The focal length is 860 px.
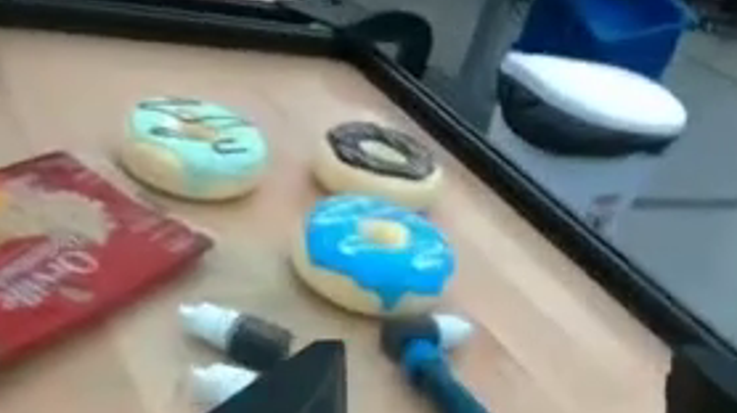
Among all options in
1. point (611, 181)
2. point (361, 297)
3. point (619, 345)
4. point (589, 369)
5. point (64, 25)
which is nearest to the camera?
point (361, 297)

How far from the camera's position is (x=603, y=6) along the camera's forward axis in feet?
10.651

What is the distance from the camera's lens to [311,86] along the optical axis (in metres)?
0.677

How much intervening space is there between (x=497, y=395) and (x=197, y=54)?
0.381 meters

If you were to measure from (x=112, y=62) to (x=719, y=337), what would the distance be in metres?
0.432

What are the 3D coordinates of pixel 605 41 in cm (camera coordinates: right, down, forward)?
(85.2, -59.2, 304.6)

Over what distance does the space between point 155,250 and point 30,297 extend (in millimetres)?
65

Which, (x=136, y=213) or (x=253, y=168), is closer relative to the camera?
(x=136, y=213)

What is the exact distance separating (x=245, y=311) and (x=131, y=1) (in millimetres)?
363

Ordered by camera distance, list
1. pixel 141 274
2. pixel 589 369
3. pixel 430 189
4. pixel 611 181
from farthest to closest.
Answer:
pixel 611 181
pixel 430 189
pixel 589 369
pixel 141 274

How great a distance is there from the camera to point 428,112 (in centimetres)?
67.0

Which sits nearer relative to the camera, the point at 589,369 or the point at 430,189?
the point at 589,369

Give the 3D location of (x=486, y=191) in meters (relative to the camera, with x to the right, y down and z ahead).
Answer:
(0.083, -0.010, 0.599)

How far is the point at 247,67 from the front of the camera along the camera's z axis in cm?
66.9

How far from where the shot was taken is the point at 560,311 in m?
0.485

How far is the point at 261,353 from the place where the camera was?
1.178 feet

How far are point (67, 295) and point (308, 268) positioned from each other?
11.4cm

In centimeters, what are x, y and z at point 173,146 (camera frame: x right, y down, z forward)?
(-10.3, -3.1, 46.5)

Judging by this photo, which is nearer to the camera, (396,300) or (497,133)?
(396,300)

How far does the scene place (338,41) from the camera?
0.745 metres

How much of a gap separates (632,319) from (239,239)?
0.235 m

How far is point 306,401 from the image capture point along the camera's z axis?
0.280 ft

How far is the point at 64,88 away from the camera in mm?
545
